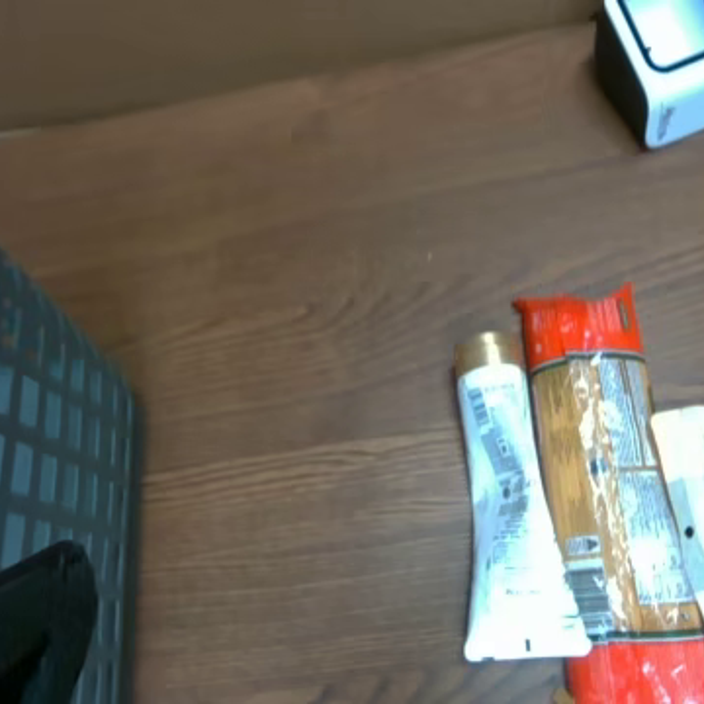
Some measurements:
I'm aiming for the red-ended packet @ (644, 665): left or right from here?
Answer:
right
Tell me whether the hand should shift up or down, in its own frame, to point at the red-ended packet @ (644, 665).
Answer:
down
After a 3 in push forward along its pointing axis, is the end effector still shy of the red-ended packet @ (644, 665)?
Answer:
yes
